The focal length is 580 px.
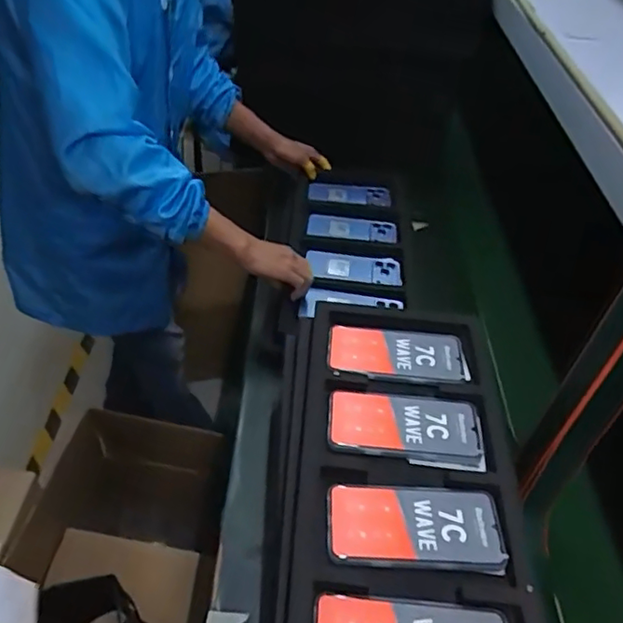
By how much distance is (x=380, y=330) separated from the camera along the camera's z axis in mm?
754

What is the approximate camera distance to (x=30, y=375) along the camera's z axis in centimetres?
187.1

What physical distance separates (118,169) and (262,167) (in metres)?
1.211

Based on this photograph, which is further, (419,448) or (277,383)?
(277,383)

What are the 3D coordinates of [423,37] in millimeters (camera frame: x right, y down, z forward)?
(233, -571, 1223)

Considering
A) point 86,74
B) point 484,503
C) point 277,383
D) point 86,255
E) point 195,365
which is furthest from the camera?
point 195,365

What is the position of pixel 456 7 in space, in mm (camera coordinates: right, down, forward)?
(281, -588, 1140)

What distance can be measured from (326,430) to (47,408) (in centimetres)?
149.1

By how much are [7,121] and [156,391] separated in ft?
2.351

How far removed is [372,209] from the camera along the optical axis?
113.3 centimetres

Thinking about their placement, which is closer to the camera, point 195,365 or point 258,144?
point 258,144

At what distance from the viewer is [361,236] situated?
3.568ft

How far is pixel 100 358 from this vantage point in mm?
1863

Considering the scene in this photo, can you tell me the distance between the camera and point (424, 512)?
57.5cm

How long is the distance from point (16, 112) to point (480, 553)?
0.893 m

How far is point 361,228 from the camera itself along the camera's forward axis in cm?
109.8

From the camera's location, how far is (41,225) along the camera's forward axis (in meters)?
0.996

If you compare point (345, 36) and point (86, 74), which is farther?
point (345, 36)

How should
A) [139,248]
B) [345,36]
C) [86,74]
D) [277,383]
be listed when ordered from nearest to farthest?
[86,74], [277,383], [139,248], [345,36]

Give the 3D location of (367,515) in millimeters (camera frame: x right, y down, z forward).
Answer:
(55, 200, 570)

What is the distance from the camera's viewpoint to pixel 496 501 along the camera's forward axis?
0.585m

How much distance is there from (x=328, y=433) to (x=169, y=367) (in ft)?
2.605

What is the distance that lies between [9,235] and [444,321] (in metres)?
0.797
